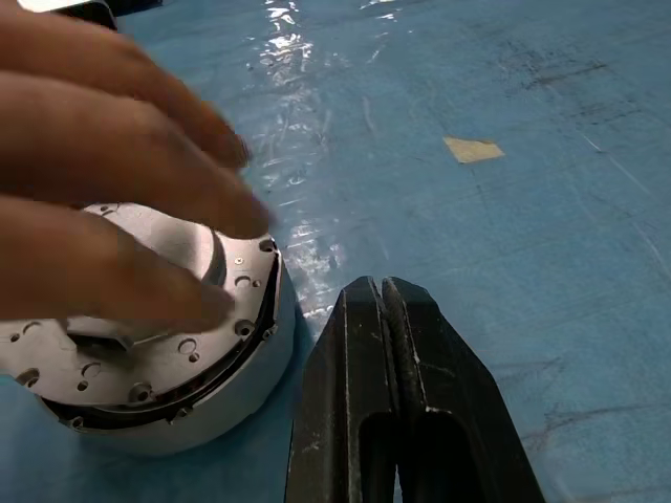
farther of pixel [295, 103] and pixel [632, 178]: pixel [295, 103]
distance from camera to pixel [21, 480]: 15.5 cm
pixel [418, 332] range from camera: 6.9 cm
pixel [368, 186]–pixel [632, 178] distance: 13.7 cm
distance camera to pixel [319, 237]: 22.2 cm
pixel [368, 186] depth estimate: 24.0 cm
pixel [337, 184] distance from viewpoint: 24.5 cm
